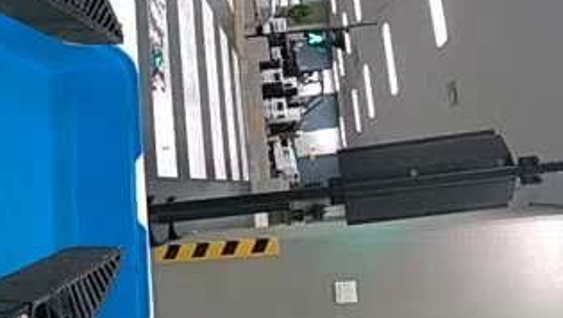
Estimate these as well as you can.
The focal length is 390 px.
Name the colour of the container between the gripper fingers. The container is bright blue.
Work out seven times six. Seven times six is 42.
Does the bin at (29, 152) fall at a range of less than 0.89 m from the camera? Yes.
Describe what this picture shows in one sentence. A sideways view of an office-like room with ceiling lights, desks and a dark pole-mounted fixture, seen past two black gripper fingers and a bright blue container.
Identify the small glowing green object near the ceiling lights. It looks like a lit green sign, probably an exit sign.
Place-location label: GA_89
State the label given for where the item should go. The label is GA_89.
